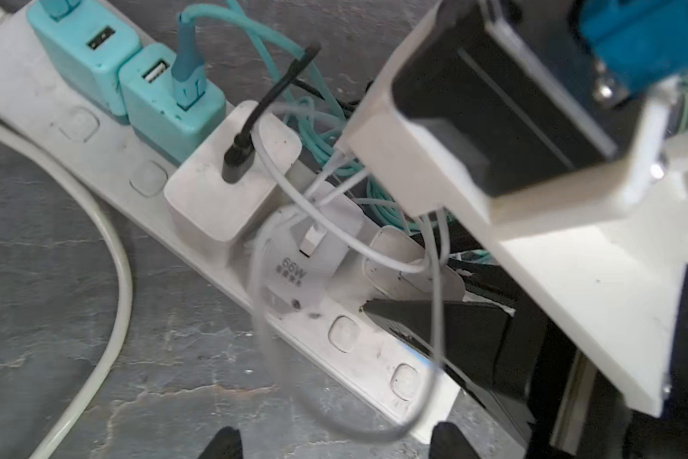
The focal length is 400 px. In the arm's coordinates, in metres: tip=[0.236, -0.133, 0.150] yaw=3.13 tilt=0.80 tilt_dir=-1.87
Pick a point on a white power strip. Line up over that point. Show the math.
White power strip: at (7, 71)
Where the gripper would land: (262, 397)
Gap right in the image ≈ -0.136 m
Gap up in the image ≈ 0.144 m
Image right, in the arm's axes = (cos(yaw), sin(yaw)) = (cos(3.13), sin(3.13)) = (-1.000, 0.012)
Image up, in the arm's axes = (-sin(yaw), cos(yaw)) = (-0.012, -1.000)
Move = gap right × image right + gap up × image up = -0.136 × (-1.000, 0.012) + 0.144 × (-0.012, -1.000) = (0.134, -0.146) m
New position = tip + move = (0.236, -0.133) + (0.134, -0.146) = (0.370, -0.279) m
Distance to move = √(0.134² + (-0.146)²) = 0.198 m
Lined up already (within 0.02 m)? 0.198 ≥ 0.02, so no
